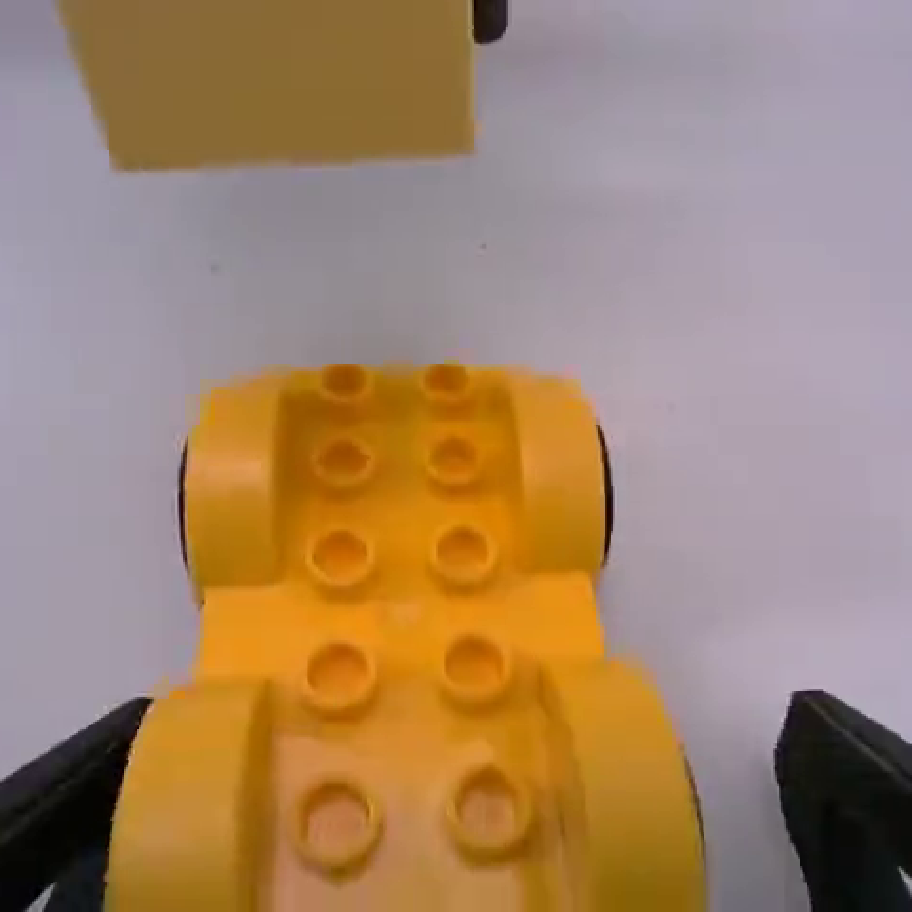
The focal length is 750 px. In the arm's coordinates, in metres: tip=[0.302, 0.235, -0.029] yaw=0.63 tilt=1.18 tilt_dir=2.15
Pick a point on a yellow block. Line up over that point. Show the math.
Yellow block: pixel (200, 82)
Spot straight below the gripper: (481, 737)
Offset right in the image ≈ -0.029 m
Offset up in the image ≈ 0.025 m
Image right, in the arm's axes = (cos(yaw), sin(yaw)) = (cos(0.63), sin(0.63)) = (0.808, 0.589)
Image up, in the arm's axes = (-sin(yaw), cos(yaw)) = (-0.589, 0.808)
Move = offset right × image right + offset up × image up = -0.029 × (0.808, 0.589) + 0.025 × (-0.589, 0.808) = (-0.038, 0.003) m
Target = tip + move = (0.302, 0.235) + (-0.038, 0.003) = (0.264, 0.238) m
Distance to move = √((-0.038)² + 0.003²) = 0.038 m
Lined up before moving (within 0.02 m)? 0.038 ≥ 0.02, so no
